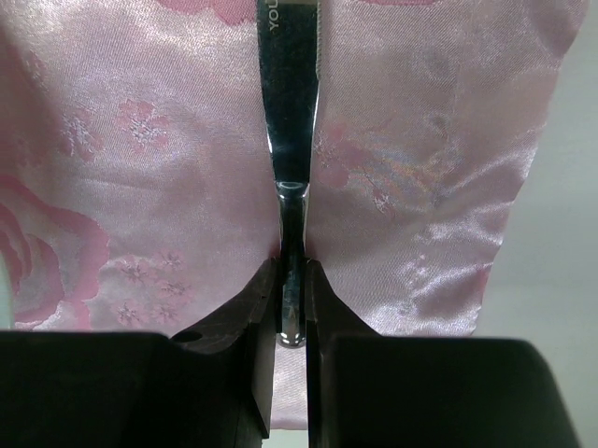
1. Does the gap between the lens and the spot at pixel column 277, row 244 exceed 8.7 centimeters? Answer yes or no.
Yes.
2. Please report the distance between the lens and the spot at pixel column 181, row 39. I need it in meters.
0.099
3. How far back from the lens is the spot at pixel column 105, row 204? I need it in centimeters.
13.2
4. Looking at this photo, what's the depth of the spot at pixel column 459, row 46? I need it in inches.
3.9
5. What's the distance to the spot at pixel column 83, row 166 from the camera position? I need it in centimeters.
12.2
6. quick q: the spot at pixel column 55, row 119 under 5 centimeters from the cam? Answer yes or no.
No.
